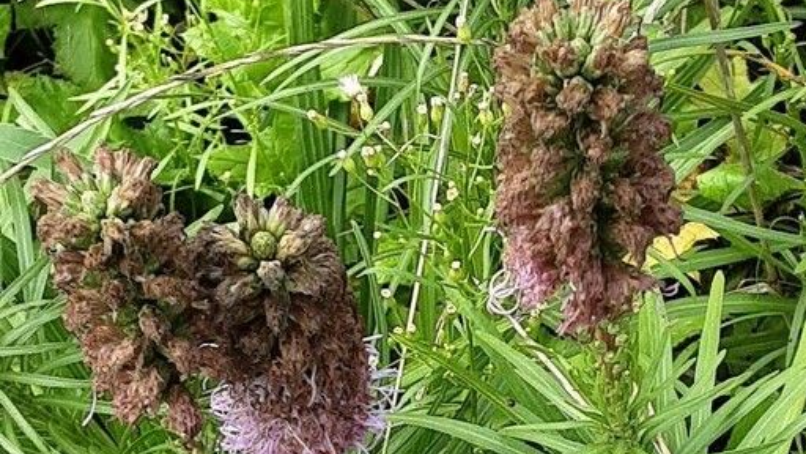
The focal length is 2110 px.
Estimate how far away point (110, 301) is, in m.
0.44
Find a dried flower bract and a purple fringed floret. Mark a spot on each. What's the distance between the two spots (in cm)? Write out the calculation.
Dried flower bract: pixel (581, 158), depth: about 42.0 cm
Purple fringed floret: pixel (298, 431), depth: about 49.1 cm
Offset in the image plane: about 8.3 cm
Depth offset = 49.1 - 42.0 = 7.1 cm
Distance = sqrt(offset in the image plane^2 + depth offset^2) = sqrt(8.3^2 + 7.1^2) = 10.9 cm
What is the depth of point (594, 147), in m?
0.41
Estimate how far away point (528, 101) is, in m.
0.42
